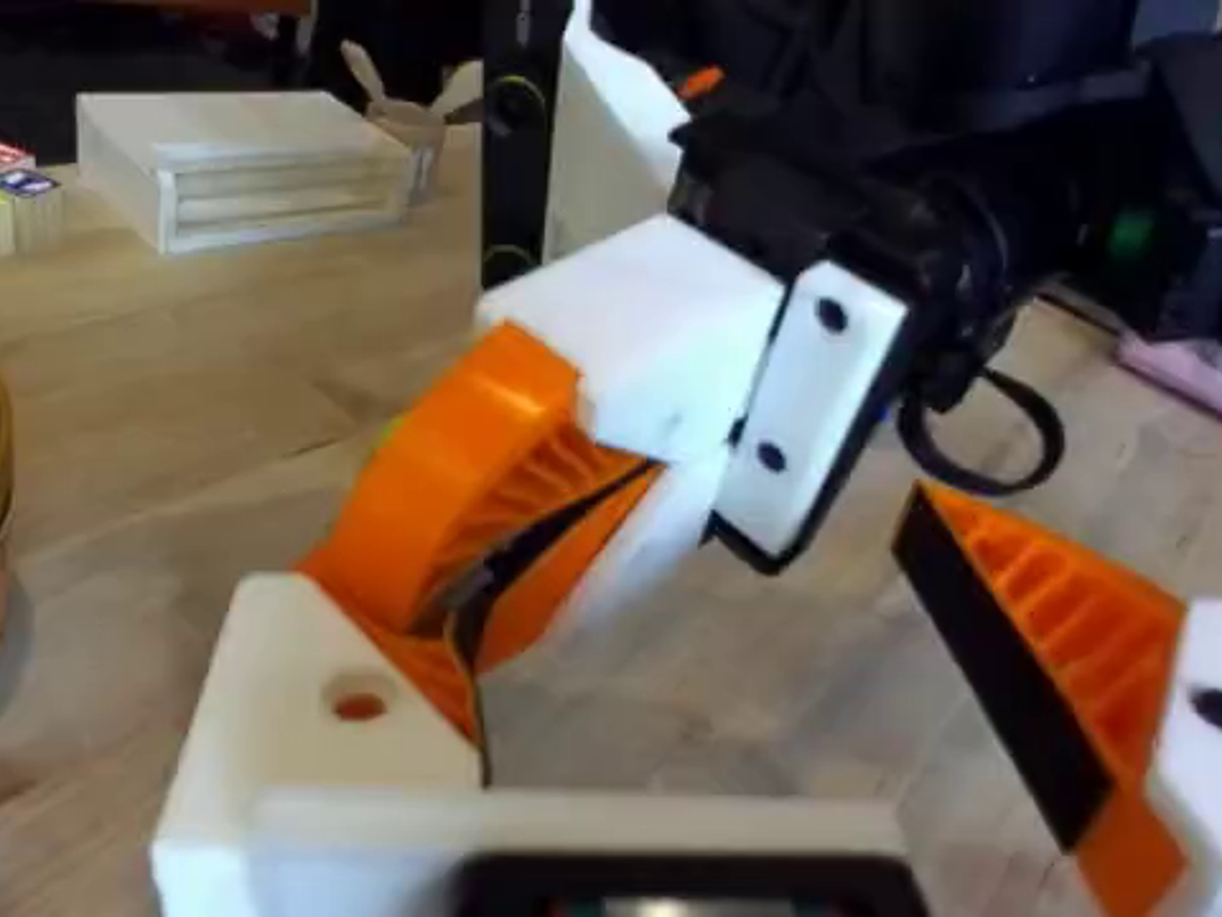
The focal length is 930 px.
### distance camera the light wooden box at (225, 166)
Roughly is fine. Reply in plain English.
The distance between the lens and the light wooden box at (225, 166) is 56 cm.

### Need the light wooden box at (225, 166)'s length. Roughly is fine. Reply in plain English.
In real life, the light wooden box at (225, 166) is about 21 cm long.

